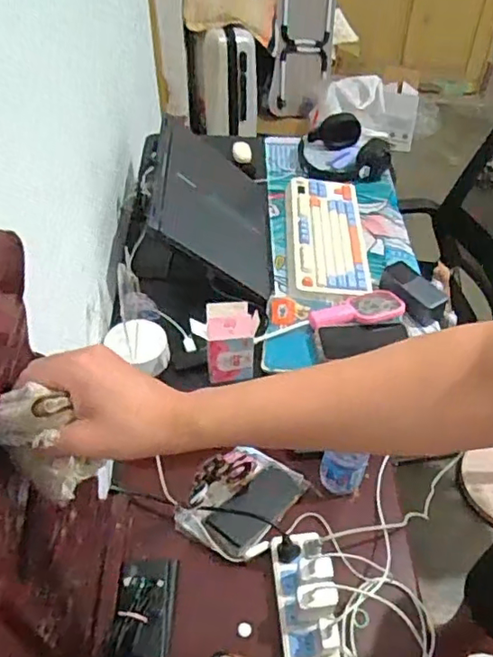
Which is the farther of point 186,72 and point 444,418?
point 186,72

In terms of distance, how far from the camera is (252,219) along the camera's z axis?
1124 millimetres

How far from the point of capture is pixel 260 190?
1223 mm

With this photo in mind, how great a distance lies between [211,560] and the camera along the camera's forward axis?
32.13 inches

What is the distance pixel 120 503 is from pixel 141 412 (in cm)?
50.1

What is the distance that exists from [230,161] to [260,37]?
3.871ft

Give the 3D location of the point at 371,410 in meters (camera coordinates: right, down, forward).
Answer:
(0.093, 0.061, 0.398)

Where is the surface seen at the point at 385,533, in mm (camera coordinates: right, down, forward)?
(218, 318, 834)

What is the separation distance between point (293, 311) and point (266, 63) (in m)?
1.630

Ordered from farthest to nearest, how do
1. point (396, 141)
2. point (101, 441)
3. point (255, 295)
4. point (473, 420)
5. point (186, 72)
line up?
point (396, 141) > point (186, 72) > point (255, 295) > point (101, 441) > point (473, 420)

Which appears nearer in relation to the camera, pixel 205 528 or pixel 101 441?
pixel 101 441

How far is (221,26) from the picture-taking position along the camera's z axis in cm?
212.1

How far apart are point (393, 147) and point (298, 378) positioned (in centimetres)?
243.8

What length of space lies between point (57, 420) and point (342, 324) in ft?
1.947

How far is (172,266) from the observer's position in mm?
917

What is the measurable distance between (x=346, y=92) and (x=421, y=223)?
37.91 inches

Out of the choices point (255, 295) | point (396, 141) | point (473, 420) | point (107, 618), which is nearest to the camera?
point (473, 420)

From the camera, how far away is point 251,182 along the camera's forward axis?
47.52 inches

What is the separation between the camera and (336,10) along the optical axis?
8.201 ft

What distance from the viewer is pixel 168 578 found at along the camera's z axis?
79.0 centimetres

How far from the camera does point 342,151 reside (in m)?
1.298

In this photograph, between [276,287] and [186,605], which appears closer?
[186,605]

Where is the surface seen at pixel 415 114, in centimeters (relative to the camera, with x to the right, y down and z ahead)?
(78.6, -96.1, 254.4)
